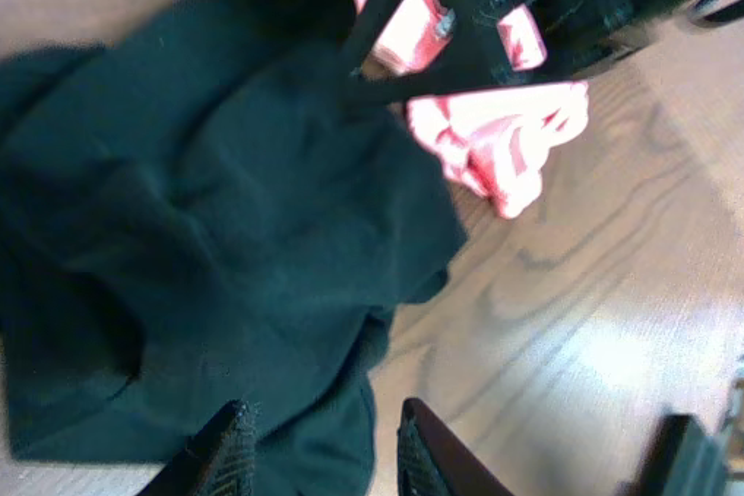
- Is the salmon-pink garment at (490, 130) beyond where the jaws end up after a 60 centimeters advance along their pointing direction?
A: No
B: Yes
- A: No
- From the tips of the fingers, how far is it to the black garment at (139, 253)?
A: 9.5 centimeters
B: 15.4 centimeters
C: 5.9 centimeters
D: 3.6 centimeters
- B: 15.4 centimeters
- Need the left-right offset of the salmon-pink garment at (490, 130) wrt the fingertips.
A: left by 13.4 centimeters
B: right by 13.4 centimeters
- B: right by 13.4 centimeters
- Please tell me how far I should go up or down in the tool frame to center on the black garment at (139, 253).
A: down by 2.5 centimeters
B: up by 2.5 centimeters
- A: down by 2.5 centimeters
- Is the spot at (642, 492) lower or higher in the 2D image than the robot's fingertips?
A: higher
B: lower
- B: lower
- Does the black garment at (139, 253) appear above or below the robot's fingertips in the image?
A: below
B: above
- B: above
